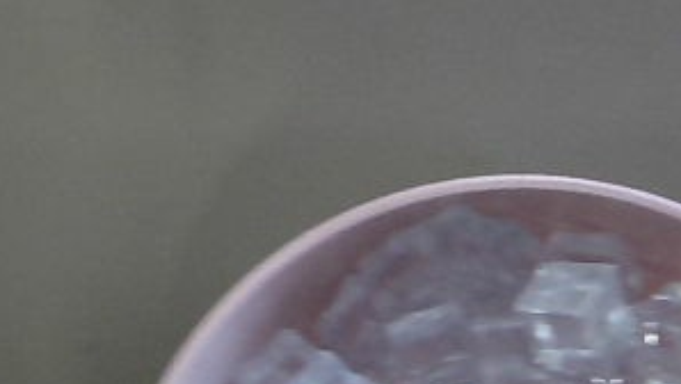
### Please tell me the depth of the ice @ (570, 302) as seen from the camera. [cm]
The camera is 28 cm from the ice @ (570, 302).

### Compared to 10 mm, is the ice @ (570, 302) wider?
Yes.

